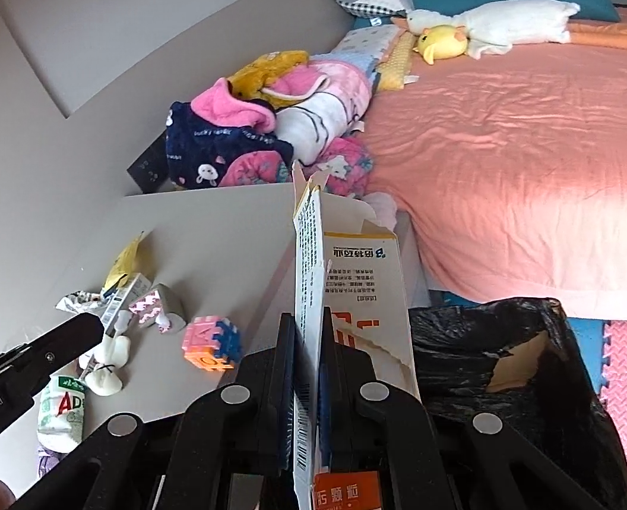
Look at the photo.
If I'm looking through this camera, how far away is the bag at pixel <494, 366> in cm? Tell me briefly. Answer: I'd say 41.4 centimeters.
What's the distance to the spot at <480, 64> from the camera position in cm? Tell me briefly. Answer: The depth is 108.0 centimeters.
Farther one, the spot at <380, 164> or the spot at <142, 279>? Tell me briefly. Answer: My answer is the spot at <380, 164>.
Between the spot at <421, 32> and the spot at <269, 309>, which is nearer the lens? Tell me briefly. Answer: It's the spot at <269, 309>.
